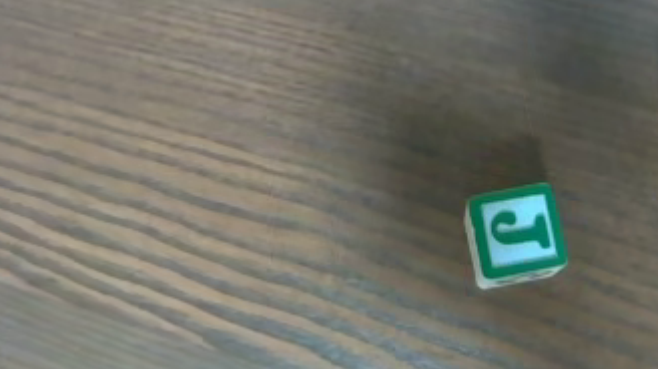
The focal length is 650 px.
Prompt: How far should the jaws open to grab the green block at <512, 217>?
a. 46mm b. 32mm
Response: b. 32mm

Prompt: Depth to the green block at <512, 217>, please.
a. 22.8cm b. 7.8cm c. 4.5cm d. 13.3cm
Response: a. 22.8cm

